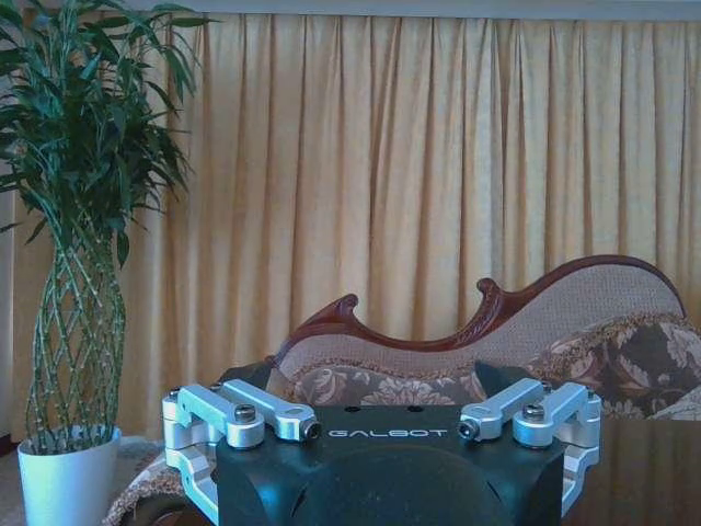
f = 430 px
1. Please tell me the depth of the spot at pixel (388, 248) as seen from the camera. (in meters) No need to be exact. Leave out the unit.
2.3
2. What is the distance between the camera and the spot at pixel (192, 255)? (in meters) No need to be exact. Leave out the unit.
2.3
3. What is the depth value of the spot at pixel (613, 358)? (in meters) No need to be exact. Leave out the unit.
1.5
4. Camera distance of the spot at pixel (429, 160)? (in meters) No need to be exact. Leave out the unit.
2.3
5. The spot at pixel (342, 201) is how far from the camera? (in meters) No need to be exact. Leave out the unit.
2.3
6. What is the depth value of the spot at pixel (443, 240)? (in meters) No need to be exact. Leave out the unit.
2.3
